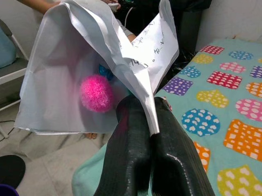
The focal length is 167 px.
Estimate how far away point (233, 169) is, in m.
0.427
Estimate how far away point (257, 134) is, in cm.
51.3
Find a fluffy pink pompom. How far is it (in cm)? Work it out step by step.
Pixel: (97, 92)
Edges: (92, 76), (100, 112)
Size in the image = √((100 - 92)² + (112 - 76)²) = 37 px
Physical size ≈ 2.3 cm
Depth = focal length × physical size / size in the image = 167 × 2.3 / 37 = 10.4 cm
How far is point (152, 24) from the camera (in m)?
0.111
